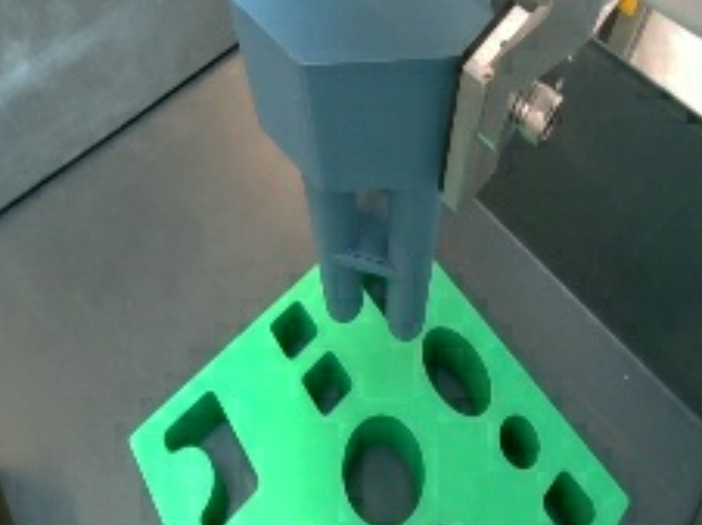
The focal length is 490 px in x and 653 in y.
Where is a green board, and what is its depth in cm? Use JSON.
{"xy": [498, 486], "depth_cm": 30.1}
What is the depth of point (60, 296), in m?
0.409
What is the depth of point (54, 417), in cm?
36.4
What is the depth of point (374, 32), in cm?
11.4
